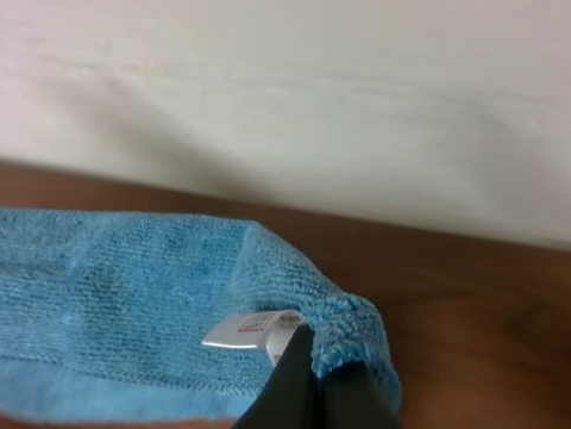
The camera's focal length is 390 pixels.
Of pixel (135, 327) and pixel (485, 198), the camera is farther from pixel (485, 198).
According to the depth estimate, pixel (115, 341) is 146 millimetres from the camera.
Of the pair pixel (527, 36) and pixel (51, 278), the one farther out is pixel (527, 36).
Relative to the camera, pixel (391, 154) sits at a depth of 384 millimetres.
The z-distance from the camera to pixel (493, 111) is 317 millimetres.
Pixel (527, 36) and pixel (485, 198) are 172 millimetres apart.
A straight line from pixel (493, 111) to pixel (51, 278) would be 333 millimetres long.
